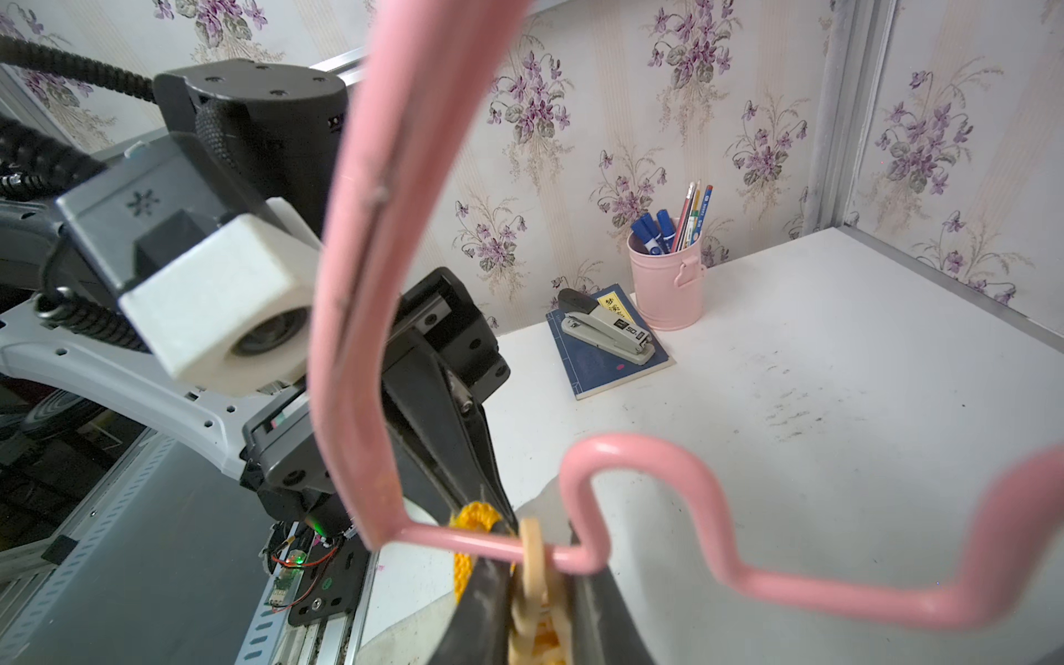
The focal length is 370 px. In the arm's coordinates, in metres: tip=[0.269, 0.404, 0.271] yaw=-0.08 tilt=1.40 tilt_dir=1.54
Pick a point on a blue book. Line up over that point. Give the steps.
Blue book: pixel (590, 366)
Spot straight below the gripper: (538, 543)
Offset right in the picture ≈ 0.007 m
Offset up in the picture ≈ 0.332 m
Picture right, in the arm's axes = (cos(yaw), sin(yaw)) = (cos(-0.08), sin(-0.08)) = (0.997, -0.080)
Picture up, in the arm's axes = (-sin(yaw), cos(yaw)) = (0.080, 0.997)
Move = offset right × picture right + offset up × picture up = 0.007 × (0.997, -0.080) + 0.332 × (0.080, 0.997) = (0.034, 0.330) m
Goal = tip + move = (0.269, 0.404) + (0.034, 0.330) = (0.303, 0.734) m
Distance to move = √(0.034² + 0.330²) = 0.332 m
Lined up already (within 0.02 m)? 0.332 ≥ 0.02, so no
